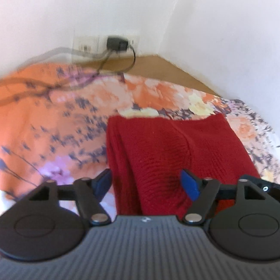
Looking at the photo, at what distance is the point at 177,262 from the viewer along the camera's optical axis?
1.53 inches

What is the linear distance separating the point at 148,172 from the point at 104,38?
0.483m

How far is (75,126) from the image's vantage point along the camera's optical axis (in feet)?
0.913

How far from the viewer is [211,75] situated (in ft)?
1.849

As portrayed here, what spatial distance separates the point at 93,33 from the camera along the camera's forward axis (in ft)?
1.331

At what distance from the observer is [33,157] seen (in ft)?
0.685

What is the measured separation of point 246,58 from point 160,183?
1.867 feet

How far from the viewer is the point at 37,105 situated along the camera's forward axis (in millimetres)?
277

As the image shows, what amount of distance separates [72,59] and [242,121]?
0.585m

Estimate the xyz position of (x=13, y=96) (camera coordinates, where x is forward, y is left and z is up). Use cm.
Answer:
(26.5, 28.3, 9.4)

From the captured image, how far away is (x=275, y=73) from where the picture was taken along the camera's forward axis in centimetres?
37.1

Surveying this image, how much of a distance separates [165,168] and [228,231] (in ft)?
0.367

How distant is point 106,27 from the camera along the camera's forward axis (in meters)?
0.419

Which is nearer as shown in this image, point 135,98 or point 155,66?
point 135,98

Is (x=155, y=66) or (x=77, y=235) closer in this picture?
(x=77, y=235)

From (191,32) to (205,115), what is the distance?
0.385 metres

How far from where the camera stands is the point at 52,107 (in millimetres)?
288

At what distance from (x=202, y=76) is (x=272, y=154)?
1.362 ft

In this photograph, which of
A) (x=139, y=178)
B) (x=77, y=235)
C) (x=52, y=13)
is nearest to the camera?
(x=77, y=235)

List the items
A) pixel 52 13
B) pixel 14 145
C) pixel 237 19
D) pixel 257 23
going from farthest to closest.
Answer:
pixel 237 19
pixel 257 23
pixel 52 13
pixel 14 145

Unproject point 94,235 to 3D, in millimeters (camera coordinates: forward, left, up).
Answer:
(50, 17, -36)

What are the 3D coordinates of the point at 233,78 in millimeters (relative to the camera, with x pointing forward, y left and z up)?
(505, -354, 234)
